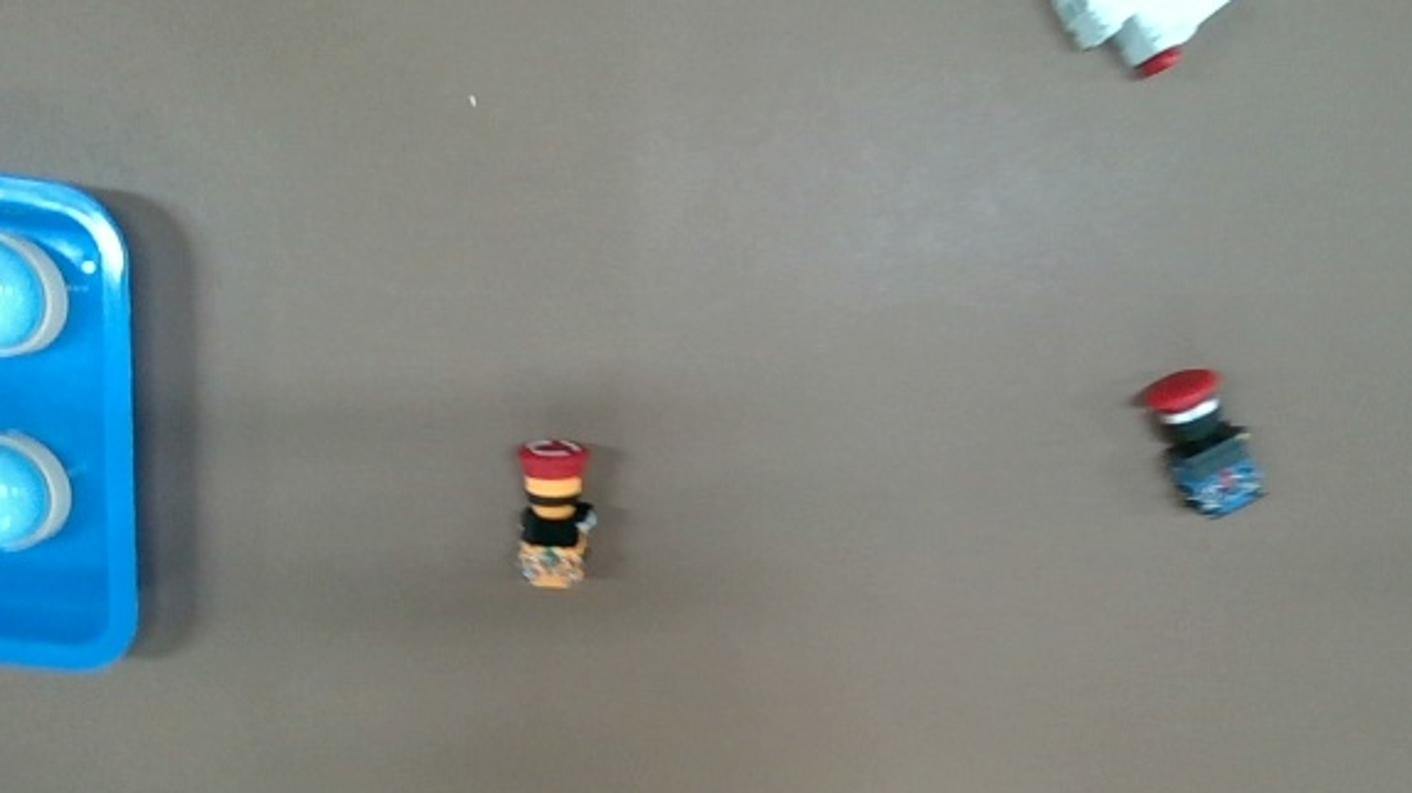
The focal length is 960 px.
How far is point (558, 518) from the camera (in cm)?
52.2
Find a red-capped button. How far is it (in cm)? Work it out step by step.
Location: (1184, 390)
Opposite edges: (1149, 405), (1219, 374)
Span in pixels = √((1219 - 1149)² + (405 - 374)²) = 77 px
Actual span ≈ 3.9 cm
Depth = focal length × actual span / span in pixels = 960 × 3.9 / 77 = 48.6 cm
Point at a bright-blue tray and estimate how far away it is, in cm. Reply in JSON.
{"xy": [55, 604], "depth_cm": 55.3}
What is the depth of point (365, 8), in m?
0.49
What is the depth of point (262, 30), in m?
0.49
